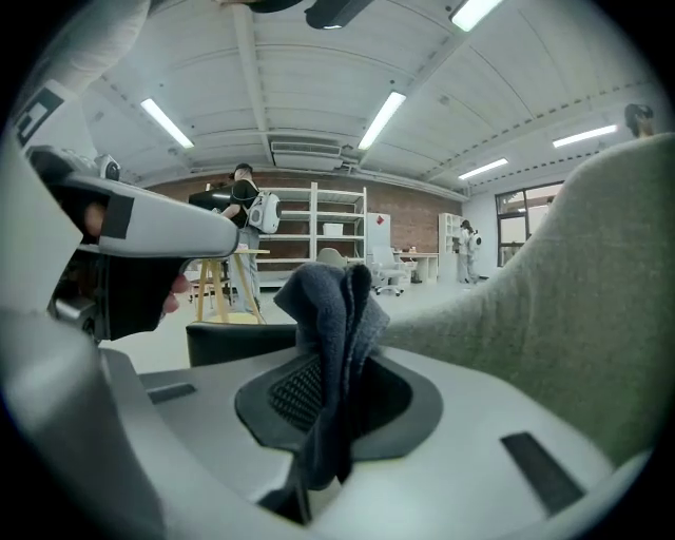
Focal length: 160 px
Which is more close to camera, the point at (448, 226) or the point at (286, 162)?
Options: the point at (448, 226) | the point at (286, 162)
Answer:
the point at (286, 162)
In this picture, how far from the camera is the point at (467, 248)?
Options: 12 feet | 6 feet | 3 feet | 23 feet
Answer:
12 feet
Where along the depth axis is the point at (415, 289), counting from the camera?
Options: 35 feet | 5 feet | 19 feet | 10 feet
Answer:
10 feet
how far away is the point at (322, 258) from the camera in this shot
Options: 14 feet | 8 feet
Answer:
8 feet
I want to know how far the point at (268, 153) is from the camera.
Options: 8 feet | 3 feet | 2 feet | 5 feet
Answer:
8 feet
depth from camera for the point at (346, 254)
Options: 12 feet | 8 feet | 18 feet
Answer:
12 feet
